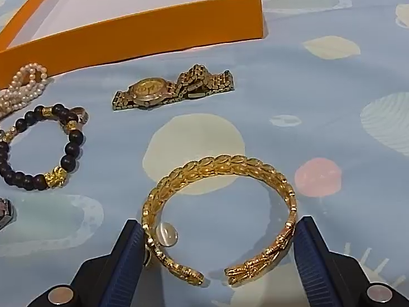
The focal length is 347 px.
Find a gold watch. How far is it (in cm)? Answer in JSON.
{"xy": [169, 91], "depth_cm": 18.7}
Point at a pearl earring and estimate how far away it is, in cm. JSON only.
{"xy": [168, 232], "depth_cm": 13.4}
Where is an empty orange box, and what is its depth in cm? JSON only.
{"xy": [128, 34], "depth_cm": 20.5}
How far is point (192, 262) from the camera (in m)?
0.124
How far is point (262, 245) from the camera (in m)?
0.125
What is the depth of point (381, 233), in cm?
11.8
